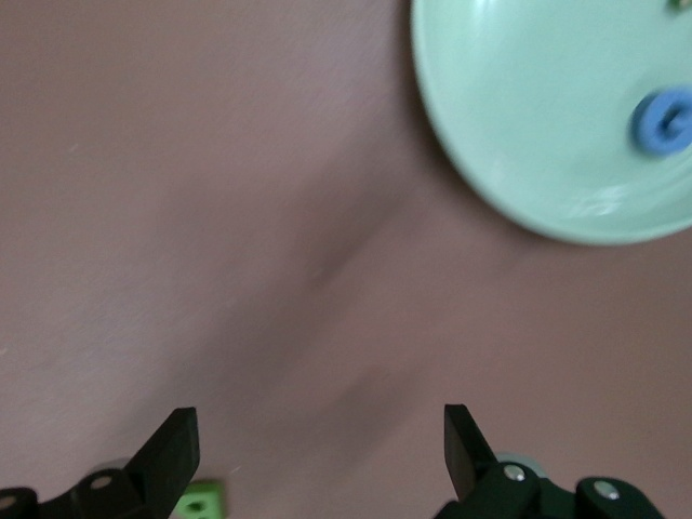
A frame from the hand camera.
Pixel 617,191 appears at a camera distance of 21.1 cm.
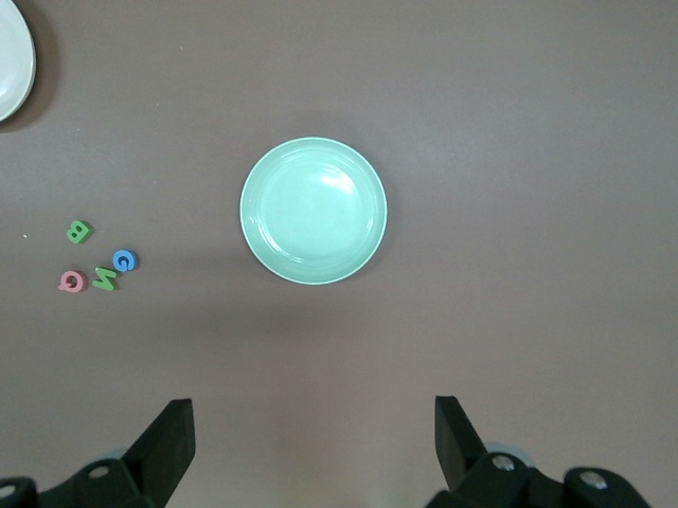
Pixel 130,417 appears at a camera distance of 63.0 cm.
